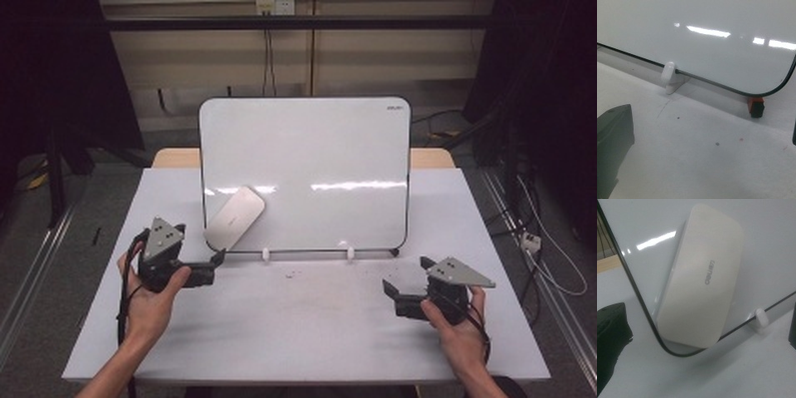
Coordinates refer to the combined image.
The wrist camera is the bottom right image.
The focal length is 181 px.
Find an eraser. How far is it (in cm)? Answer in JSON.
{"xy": [701, 277], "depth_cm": 16.4}
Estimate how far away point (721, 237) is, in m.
0.174
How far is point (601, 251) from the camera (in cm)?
134.3
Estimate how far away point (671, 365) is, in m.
0.205
